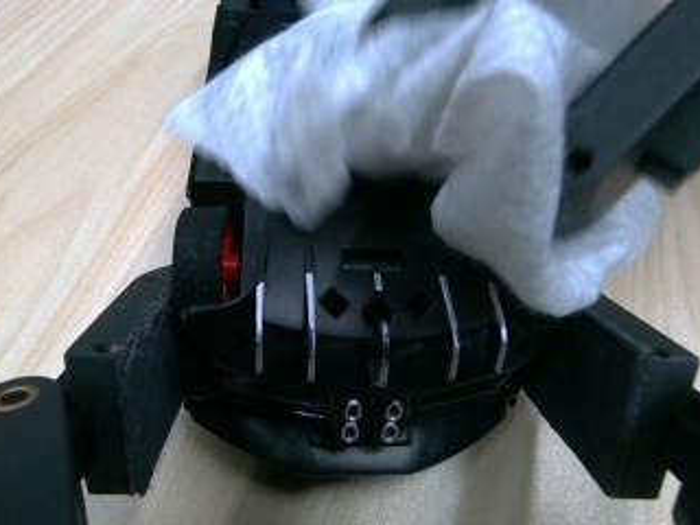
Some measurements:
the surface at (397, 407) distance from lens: 75 mm.
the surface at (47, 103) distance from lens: 151 mm.
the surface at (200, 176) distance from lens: 81 mm.
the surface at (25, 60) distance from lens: 162 mm.
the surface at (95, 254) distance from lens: 122 mm.
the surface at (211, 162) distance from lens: 83 mm.
